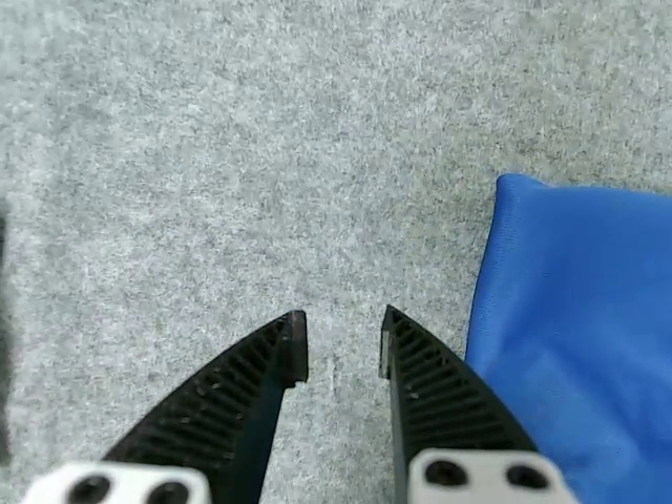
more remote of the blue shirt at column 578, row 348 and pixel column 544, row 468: the blue shirt at column 578, row 348
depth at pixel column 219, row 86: 7.7 inches
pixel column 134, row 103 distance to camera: 7.7 inches
